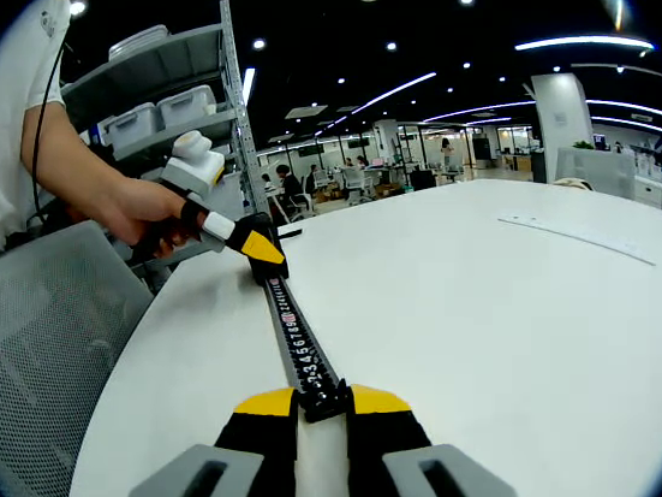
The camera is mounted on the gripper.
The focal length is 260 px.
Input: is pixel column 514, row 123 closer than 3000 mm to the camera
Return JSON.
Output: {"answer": false}
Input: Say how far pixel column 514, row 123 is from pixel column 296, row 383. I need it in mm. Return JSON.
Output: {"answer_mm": 7548}
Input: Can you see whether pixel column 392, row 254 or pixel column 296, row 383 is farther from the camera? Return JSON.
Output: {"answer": "pixel column 392, row 254"}
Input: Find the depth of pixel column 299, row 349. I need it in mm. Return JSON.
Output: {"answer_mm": 157}
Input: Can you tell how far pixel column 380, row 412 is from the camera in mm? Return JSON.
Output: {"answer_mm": 76}
